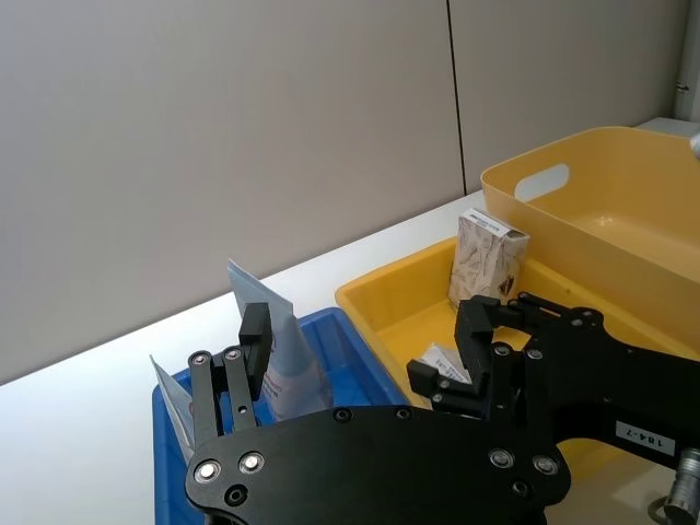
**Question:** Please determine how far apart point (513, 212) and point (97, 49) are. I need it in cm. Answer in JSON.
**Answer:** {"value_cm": 43.9}

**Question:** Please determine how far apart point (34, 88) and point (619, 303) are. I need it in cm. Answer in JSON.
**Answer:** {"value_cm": 56.0}

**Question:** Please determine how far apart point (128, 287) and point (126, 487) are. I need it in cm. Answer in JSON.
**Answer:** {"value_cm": 24.8}

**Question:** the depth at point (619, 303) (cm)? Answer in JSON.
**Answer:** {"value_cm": 33.7}

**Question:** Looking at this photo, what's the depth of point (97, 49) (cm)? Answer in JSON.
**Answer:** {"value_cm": 42.1}

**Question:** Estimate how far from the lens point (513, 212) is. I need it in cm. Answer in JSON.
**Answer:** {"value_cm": 41.6}

